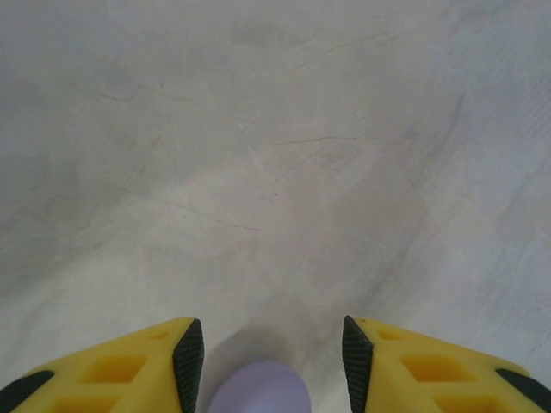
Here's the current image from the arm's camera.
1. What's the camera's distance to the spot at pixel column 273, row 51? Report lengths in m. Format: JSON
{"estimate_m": 0.155}
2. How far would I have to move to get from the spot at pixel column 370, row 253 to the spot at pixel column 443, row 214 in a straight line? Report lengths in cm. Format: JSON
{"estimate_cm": 8.5}
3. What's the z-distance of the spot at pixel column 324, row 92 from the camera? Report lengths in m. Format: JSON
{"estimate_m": 0.174}
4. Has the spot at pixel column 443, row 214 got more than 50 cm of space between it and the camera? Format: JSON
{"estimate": false}
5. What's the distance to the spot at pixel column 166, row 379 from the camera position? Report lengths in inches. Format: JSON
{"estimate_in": 2.6}
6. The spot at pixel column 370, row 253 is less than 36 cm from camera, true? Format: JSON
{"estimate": true}
